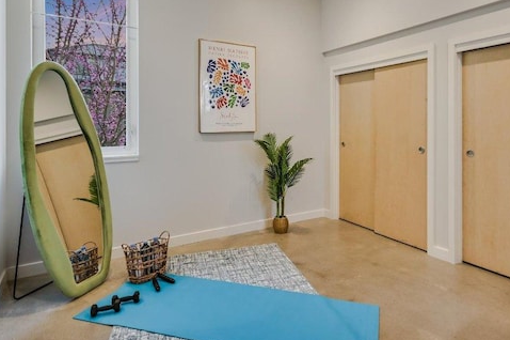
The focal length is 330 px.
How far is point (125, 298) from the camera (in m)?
2.209
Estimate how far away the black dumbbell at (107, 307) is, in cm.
208.0
